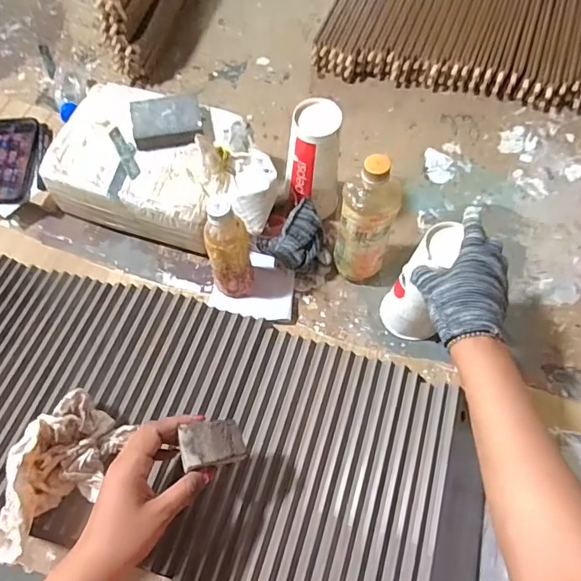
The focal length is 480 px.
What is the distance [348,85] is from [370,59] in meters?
0.053

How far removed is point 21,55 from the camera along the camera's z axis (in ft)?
3.145

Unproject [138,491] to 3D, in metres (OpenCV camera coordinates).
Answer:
(-0.127, 0.167, 0.376)

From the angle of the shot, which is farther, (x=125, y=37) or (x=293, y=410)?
(x=125, y=37)

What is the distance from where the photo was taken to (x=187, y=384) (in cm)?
54.5

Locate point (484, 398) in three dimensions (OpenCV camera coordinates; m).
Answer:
(0.171, 0.097, 0.434)

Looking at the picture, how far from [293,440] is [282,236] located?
29.7 centimetres

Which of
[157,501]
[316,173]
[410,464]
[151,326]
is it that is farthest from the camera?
[316,173]

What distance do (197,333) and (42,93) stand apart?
25.22 inches

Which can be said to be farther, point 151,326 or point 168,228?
point 168,228

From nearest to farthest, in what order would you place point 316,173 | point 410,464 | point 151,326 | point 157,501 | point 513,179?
1. point 157,501
2. point 410,464
3. point 151,326
4. point 316,173
5. point 513,179

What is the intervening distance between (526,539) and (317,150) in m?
0.496

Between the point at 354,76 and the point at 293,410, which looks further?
the point at 354,76

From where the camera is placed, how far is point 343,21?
0.901 meters

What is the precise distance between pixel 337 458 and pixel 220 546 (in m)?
0.150

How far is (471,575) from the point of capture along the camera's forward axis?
1.701ft

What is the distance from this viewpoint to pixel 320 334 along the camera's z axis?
694mm

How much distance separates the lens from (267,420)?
20.65 inches

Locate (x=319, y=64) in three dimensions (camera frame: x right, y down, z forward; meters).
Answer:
(0.047, -0.396, 0.910)

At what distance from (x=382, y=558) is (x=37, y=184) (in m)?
0.724

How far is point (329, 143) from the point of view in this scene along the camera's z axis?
0.659 m

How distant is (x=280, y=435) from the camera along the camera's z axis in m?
0.514

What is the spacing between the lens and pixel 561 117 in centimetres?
88.5
